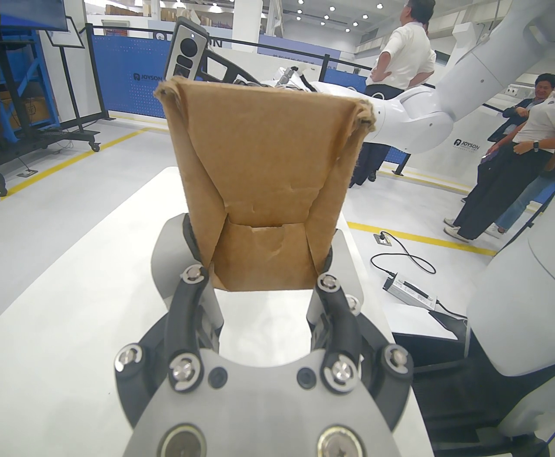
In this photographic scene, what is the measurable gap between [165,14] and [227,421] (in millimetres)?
5184

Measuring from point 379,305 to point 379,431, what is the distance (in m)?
0.422

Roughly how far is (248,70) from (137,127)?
173.3 centimetres

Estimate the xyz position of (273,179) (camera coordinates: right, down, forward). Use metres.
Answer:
(0.003, -0.022, 0.085)

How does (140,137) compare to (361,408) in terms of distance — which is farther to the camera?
(140,137)

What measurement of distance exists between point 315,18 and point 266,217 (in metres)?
7.006

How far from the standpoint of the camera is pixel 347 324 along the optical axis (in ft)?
0.239

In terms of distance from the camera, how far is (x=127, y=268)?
0.353 m

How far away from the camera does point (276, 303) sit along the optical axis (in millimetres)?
360

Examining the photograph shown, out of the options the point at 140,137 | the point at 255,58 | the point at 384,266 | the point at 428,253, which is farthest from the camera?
the point at 140,137

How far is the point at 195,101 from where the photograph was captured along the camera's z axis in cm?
6.8

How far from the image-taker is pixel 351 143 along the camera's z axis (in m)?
0.077

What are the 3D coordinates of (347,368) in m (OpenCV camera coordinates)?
(0.024, 0.040, 0.059)

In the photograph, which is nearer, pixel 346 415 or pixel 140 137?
pixel 346 415

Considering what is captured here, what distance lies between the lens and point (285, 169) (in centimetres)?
8.2

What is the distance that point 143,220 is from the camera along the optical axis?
1.494ft

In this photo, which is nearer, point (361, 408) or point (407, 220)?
point (361, 408)

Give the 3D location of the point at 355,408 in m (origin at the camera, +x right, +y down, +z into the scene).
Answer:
(0.023, 0.045, 0.051)

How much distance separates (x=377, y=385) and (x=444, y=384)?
0.775m

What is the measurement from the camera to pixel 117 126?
9.065 ft

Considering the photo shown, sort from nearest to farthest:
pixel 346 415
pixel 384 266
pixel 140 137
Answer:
pixel 346 415
pixel 384 266
pixel 140 137

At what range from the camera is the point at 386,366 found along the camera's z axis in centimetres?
6.7

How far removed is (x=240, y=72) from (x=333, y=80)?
2.821 metres
